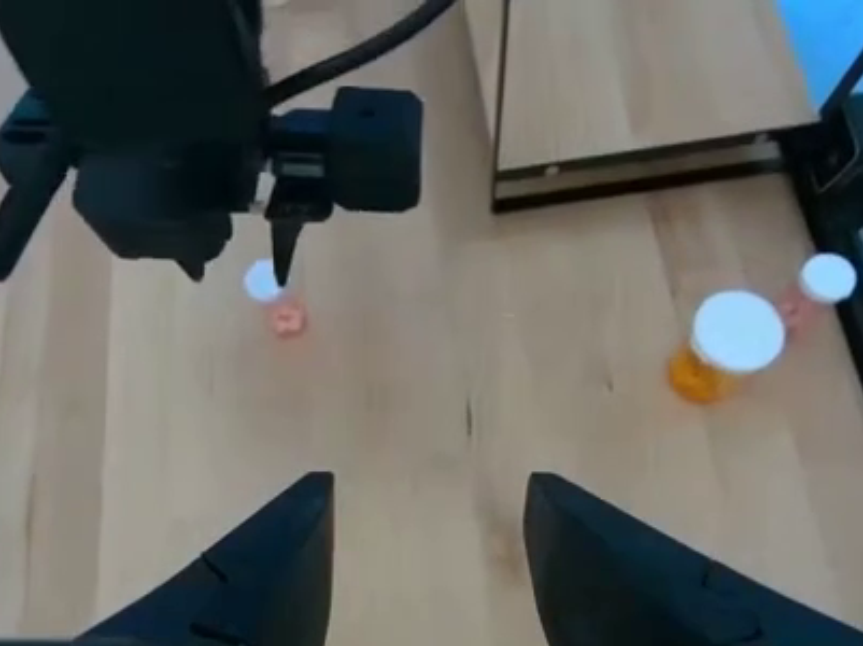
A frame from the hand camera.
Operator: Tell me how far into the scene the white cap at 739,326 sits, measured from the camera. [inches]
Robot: Roughly 14.3 inches.
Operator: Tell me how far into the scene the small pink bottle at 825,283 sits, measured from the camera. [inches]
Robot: Roughly 14.6 inches.
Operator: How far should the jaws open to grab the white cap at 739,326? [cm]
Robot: Probably around 4.5 centimetres.
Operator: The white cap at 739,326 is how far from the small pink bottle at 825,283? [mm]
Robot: Just about 56 millimetres.
